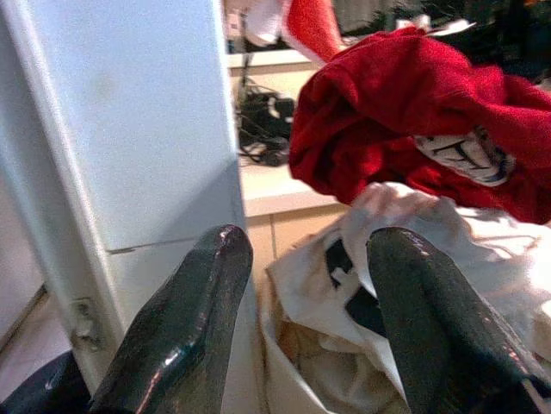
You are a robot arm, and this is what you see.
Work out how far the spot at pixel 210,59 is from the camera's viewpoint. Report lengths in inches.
I'd estimate 10.9 inches.

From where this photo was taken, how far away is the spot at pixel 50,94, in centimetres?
It's 25.2 centimetres away.

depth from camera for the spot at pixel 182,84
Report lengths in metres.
It's 0.279 metres away.

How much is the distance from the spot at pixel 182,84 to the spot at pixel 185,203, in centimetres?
approx 10.1 centimetres

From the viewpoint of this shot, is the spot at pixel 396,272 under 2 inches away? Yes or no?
no

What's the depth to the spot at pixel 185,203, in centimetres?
The spot at pixel 185,203 sits about 31.4 centimetres away.

